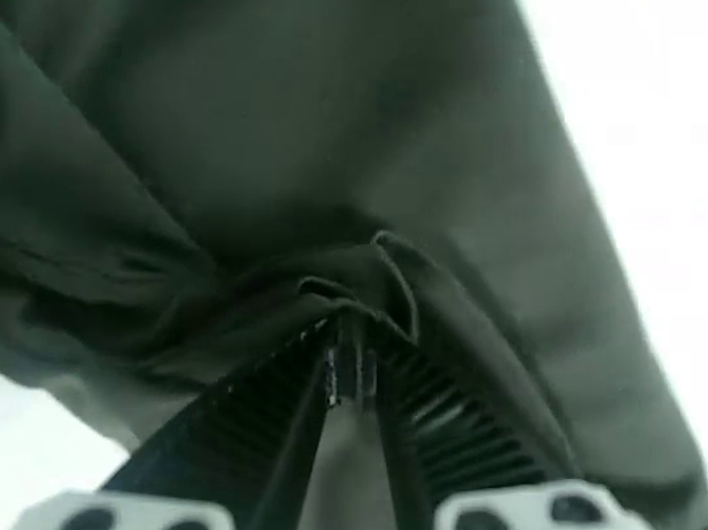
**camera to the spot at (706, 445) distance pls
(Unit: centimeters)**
16.9 centimeters

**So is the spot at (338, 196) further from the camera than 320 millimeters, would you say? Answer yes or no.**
no

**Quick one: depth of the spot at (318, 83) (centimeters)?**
12.5 centimeters

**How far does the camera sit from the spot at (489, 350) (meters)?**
0.141 meters

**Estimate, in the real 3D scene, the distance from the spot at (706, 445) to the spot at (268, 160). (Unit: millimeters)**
148 millimeters

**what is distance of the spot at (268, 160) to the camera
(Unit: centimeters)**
13.0 centimeters

